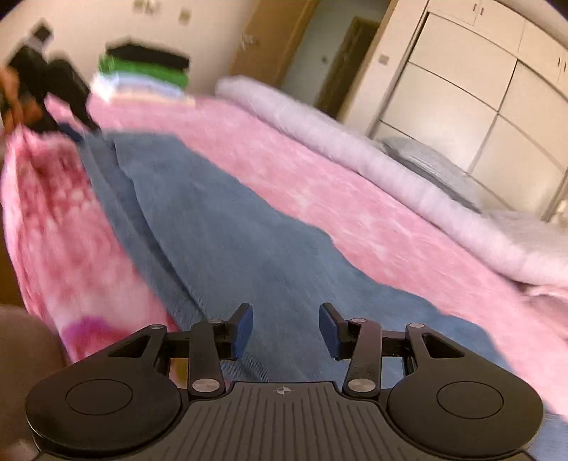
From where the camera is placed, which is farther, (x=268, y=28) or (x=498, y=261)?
(x=268, y=28)

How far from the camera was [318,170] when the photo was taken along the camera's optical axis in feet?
1.867

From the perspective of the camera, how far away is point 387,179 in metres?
0.797

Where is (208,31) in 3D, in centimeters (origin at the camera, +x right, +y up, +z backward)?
(-56.7, 163.9, -148.0)

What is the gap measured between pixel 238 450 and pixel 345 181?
0.598m

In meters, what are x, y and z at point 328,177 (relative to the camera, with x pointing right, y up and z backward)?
(0.097, 0.147, -0.553)

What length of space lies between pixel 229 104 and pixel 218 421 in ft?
3.913

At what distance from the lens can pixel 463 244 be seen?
0.599 meters

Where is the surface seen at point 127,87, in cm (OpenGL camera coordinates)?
(-43.1, 44.0, -54.8)

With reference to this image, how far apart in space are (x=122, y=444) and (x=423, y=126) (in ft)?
7.654

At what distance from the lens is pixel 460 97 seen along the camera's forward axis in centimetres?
152.4

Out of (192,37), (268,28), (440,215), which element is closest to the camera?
(440,215)

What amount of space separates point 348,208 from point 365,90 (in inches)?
81.65

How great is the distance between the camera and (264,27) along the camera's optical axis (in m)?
1.659

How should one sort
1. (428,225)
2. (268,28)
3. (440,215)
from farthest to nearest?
(268,28) > (440,215) > (428,225)

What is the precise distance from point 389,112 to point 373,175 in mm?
1520

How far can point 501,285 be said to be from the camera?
0.474m

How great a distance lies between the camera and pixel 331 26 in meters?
2.649

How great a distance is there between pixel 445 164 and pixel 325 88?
293.7cm

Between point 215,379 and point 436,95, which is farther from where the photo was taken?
point 436,95

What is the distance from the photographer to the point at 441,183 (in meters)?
0.760

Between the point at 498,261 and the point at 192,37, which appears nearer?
the point at 498,261

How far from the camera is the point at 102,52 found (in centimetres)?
100.7
